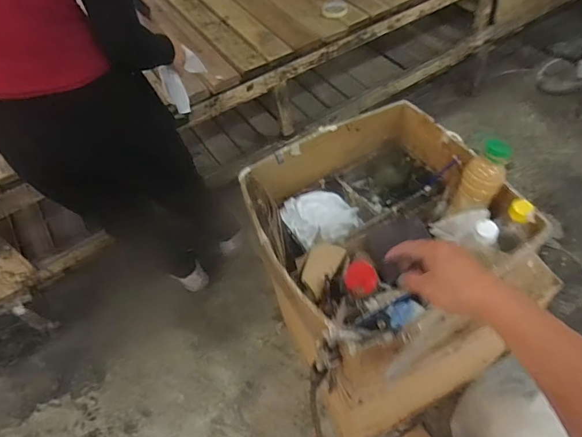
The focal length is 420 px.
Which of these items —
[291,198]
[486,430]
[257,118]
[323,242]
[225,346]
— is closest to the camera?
[323,242]

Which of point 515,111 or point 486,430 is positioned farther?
point 515,111

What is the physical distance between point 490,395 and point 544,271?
0.42 m

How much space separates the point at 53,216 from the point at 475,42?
71.04 inches

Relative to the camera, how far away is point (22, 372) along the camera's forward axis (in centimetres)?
144.5

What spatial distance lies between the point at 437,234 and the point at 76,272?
128.6 centimetres

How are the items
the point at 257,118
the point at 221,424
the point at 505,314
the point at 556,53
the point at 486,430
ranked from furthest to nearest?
the point at 556,53, the point at 257,118, the point at 221,424, the point at 486,430, the point at 505,314

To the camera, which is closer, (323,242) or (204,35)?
(323,242)

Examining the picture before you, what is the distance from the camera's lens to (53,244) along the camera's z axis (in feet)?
5.07

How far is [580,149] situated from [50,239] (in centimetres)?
210.8

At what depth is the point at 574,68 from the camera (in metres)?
1.82

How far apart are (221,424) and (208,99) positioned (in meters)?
0.96

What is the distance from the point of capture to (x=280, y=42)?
1.36 meters

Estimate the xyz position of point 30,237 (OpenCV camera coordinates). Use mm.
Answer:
(-875, 64, 1502)

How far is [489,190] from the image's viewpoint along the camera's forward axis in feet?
2.17

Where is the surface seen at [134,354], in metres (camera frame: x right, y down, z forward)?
(-0.498, 0.437, 1.408)

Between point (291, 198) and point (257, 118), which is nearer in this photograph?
point (291, 198)

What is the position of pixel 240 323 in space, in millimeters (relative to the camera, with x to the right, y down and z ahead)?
(-164, 347, 1413)

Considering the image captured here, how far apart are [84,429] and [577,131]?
211.7 centimetres

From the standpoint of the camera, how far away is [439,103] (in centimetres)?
200.9

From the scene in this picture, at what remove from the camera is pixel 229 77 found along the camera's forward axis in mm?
1293

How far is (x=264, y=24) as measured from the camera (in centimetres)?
144.2

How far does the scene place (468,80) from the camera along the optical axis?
188.1cm
